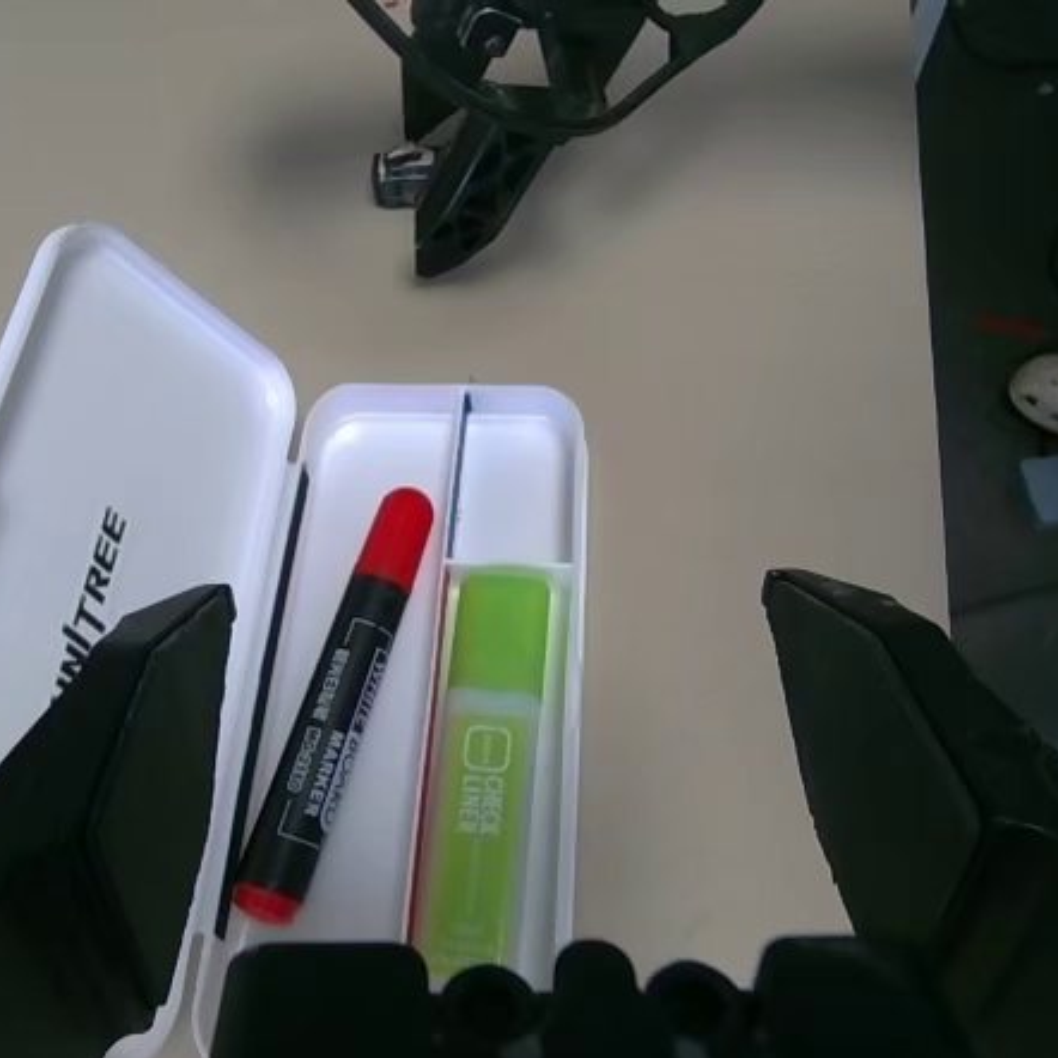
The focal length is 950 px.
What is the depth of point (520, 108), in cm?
28.5
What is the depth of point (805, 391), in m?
0.30
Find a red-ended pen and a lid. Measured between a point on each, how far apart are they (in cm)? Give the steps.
Red-ended pen: pixel (336, 704), depth ~ 24.6 cm
Lid: pixel (25, 599), depth ~ 21.3 cm
Offset across the image ~ 7.3 cm
Depth offset = 24.6 - 21.3 = 3.3 cm
Distance = sqrt(offset across the image**2 + depth offset**2) = sqrt(7.3**2 + 3.3**2) = 8.0 cm
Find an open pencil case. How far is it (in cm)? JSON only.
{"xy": [561, 412], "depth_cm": 29.1}
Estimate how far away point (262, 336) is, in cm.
32.8
